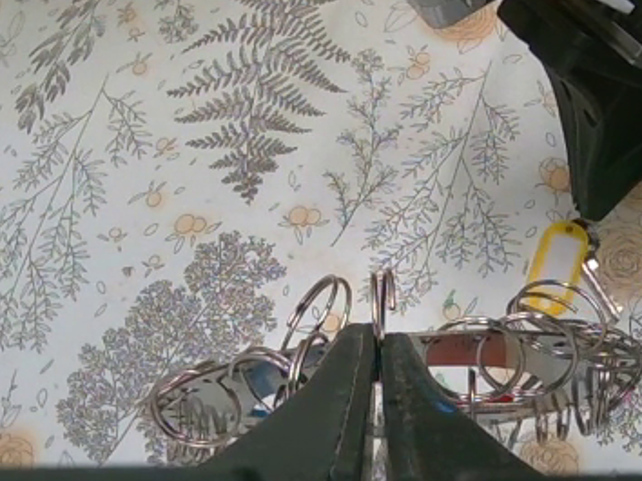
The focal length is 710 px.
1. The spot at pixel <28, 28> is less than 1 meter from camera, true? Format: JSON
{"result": true}
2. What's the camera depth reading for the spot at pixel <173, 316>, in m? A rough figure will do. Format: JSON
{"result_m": 0.36}
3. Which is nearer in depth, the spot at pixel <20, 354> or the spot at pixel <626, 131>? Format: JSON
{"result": "spot at pixel <626, 131>"}
